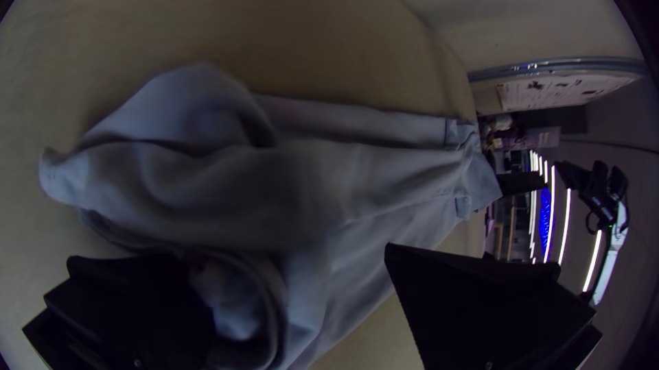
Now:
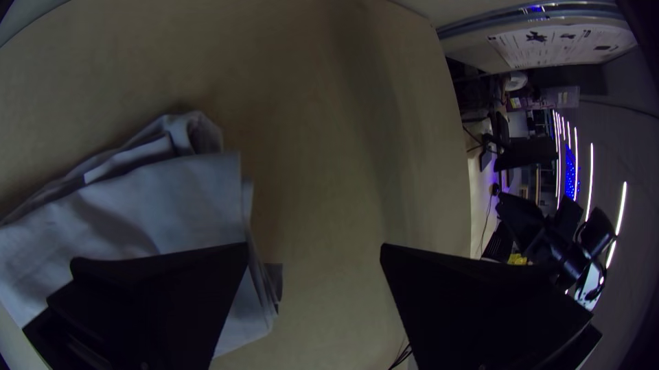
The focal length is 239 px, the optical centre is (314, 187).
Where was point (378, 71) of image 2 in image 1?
[453, 104]
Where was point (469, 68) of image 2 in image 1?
hidden
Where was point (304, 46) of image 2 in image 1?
[430, 73]
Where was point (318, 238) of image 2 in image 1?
hidden
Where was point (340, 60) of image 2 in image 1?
[441, 90]
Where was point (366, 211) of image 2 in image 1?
hidden
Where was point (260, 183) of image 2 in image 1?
hidden
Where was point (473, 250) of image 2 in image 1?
hidden
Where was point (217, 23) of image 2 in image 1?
[395, 32]
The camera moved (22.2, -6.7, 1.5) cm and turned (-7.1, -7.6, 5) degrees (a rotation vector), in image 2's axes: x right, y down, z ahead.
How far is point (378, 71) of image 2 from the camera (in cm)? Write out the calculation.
Same point in image 1: (453, 104)
Lens distortion: too large to triangulate
Depth ≈ 32.9 cm
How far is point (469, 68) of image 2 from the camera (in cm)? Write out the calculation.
Same point in image 1: hidden, so can't triangulate
Depth ≈ 209.1 cm
